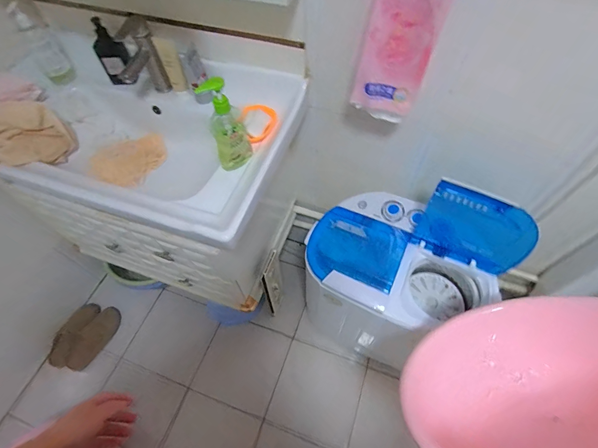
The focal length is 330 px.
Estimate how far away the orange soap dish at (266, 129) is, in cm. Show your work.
Endpoints: (258, 104), (258, 143)
Actual size ≈ 9.4 cm
Size in pixels = 143 - 104 = 39 px
Depth = focal length · actual size / size in pixels = 330 · 9.4 / 39 = 79.5 cm
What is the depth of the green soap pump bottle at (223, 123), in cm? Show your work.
Endpoints: (208, 78), (240, 167)
Actual size ≈ 19.2 cm
Size in pixels = √((240 - 208)² + (167 - 78)²) = 95 px
Depth = focal length · actual size / size in pixels = 330 · 19.2 / 95 = 66.7 cm
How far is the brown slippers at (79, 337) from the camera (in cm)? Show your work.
Endpoints: (110, 306), (57, 368)
Actual size ≈ 31.5 cm
Size in pixels = √((110 - 57)² + (368 - 306)²) = 82 px
Depth = focal length · actual size / size in pixels = 330 · 31.5 / 82 = 126.8 cm
